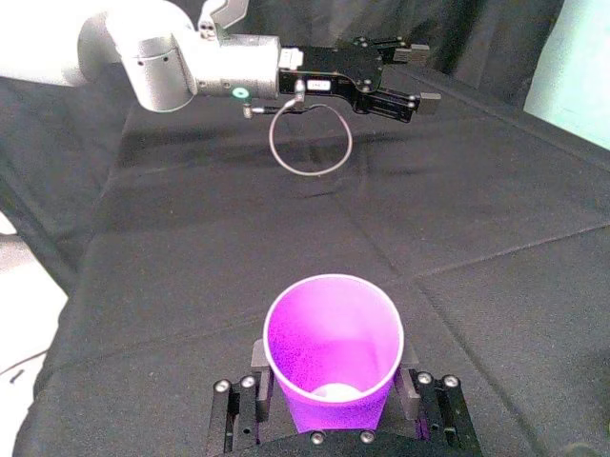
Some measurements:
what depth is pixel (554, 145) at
It's roughly 47.3 centimetres from the lens.
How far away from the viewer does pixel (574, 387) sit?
About 22.1 centimetres.
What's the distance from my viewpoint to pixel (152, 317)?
The depth is 27.6 centimetres.
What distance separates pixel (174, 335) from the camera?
26.3 centimetres.
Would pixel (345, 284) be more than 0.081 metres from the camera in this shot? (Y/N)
Y.
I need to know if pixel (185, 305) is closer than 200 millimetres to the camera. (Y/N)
N.
